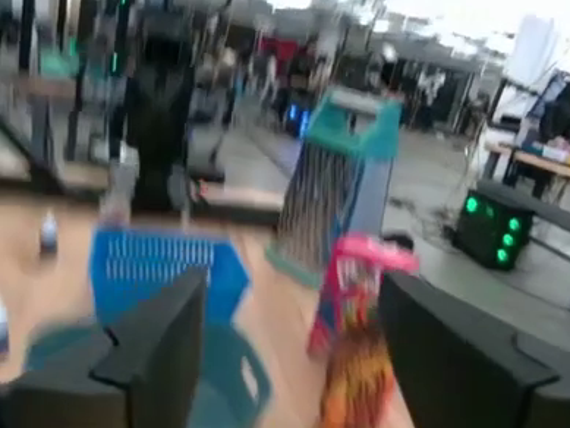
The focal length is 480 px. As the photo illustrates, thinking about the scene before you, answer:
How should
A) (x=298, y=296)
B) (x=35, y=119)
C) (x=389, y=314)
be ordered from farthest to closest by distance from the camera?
(x=35, y=119), (x=298, y=296), (x=389, y=314)

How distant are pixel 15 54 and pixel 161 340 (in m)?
2.307

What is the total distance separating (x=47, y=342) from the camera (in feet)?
1.024

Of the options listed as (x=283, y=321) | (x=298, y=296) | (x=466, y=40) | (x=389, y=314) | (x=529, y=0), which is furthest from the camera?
(x=466, y=40)

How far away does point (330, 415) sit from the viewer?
30.2 cm

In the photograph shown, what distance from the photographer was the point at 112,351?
0.066 metres

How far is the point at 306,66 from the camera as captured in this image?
15.916ft

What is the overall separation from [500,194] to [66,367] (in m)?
3.904

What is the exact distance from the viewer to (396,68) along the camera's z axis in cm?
486.1

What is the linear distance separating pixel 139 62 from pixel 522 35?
4.456 metres

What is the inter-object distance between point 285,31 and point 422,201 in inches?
86.38

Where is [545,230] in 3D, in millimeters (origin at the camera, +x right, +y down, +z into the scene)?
(1980, 127, 3754)

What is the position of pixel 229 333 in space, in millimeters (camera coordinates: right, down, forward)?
(-44, 94, 373)

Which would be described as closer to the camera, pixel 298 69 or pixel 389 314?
pixel 389 314

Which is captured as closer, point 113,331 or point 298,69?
point 113,331

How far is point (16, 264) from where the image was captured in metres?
0.495

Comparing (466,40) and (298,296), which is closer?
(298,296)

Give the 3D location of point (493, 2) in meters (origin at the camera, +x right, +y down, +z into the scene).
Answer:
(1.911, -1.954, 4.478)

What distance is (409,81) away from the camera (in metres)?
4.872

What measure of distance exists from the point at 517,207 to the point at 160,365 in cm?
377.6

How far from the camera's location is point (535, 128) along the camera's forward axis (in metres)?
3.685

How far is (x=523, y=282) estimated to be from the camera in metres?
3.428

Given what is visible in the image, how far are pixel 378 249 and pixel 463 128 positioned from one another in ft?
15.928
